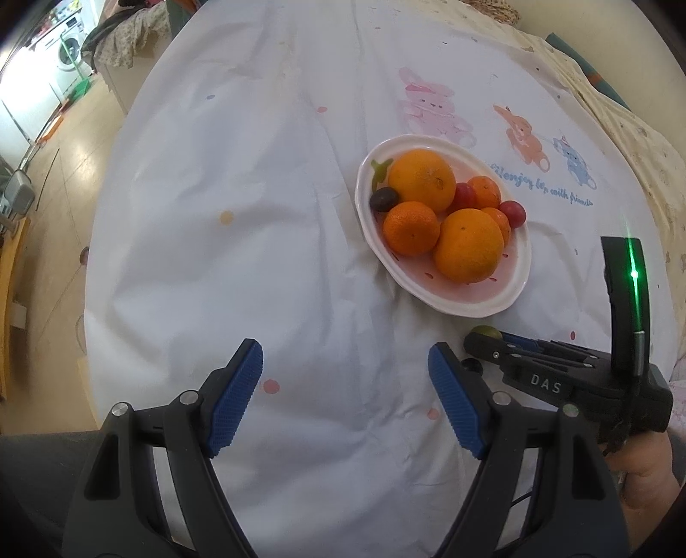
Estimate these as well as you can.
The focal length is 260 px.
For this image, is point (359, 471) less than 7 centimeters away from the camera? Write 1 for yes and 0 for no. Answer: 0
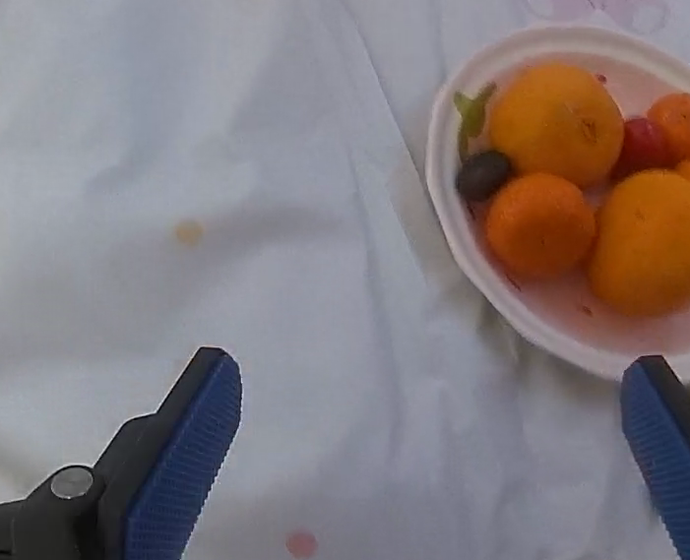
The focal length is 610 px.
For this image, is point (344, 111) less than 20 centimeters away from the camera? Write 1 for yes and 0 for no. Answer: 0
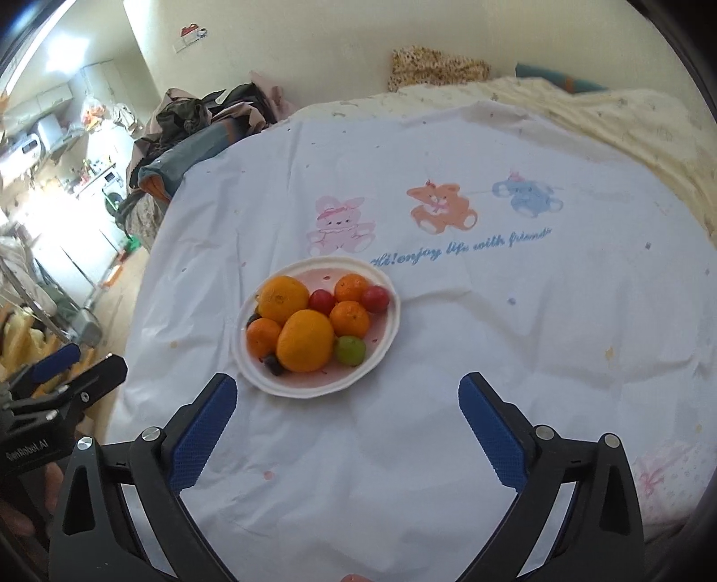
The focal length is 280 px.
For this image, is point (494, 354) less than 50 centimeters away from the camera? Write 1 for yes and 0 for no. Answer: 1
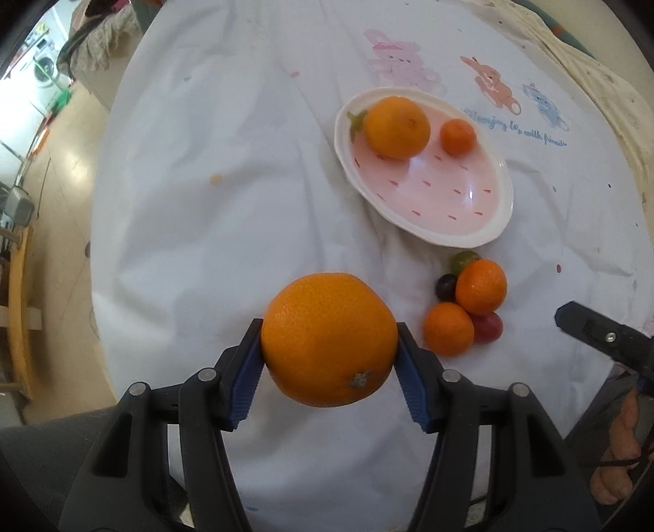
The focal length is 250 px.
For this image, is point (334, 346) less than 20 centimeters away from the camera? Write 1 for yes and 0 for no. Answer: 1
